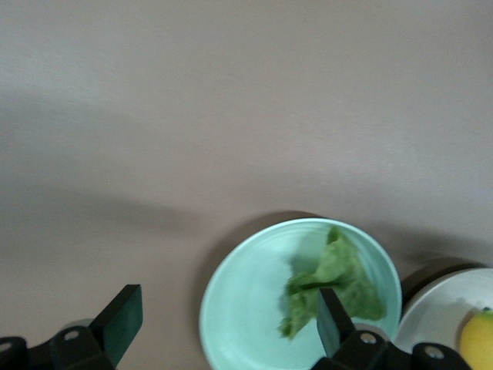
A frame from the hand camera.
Hey, is the hand aimed at the mint green plate at x=239, y=309 to within about 1 inch? Yes or no?
No
Tell me the up/down offset of the lemon at x=477, y=339 relative to the end effector's line of sight in the wrist image. Report lengths in inches.
Down by 3.9 inches
For the lettuce at x=331, y=281, what's the left/right correction for the gripper? Report lengths in inches.
Right by 3.5 inches
Would you say the lemon at x=477, y=339 is left or right of the gripper?
Right
Need depth of the mint green plate at x=239, y=309 from the camera. Report lengths in inches.
11.4 inches
